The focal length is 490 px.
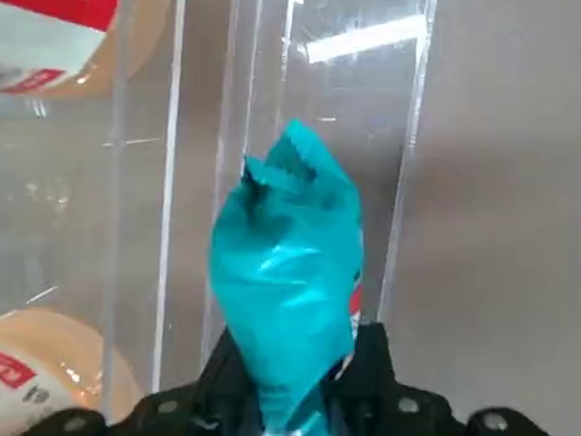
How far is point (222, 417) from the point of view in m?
0.109

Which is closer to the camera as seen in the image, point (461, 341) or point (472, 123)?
point (472, 123)

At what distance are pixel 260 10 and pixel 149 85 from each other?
0.060m

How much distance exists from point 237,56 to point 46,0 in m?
0.119

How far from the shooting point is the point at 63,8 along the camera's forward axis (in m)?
0.104

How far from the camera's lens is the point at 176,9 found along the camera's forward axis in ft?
0.700

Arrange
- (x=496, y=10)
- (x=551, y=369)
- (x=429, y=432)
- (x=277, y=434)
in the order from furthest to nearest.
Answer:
(x=551, y=369)
(x=496, y=10)
(x=277, y=434)
(x=429, y=432)

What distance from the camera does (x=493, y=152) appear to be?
7.88 inches

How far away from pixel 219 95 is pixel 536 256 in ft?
0.512

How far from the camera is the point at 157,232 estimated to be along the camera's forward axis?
0.237m

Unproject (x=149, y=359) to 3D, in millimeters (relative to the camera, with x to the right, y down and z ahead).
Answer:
(-69, 70, 253)

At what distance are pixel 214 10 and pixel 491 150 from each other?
5.23 inches

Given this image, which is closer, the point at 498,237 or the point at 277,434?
the point at 277,434

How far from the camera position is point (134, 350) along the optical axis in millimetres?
253

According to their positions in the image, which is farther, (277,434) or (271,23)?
(271,23)

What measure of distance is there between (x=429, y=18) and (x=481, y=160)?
0.063 metres

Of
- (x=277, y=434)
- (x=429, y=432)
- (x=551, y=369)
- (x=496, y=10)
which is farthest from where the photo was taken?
(x=551, y=369)

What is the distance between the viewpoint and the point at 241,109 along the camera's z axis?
0.712 ft

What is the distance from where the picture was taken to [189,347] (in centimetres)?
24.7

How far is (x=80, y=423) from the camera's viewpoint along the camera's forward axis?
0.101 metres

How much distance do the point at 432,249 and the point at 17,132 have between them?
20.0cm

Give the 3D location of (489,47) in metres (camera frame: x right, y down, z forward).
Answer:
(0.082, -0.070, 0.191)

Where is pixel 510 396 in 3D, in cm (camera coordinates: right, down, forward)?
(10.2, 8.3, 22.2)
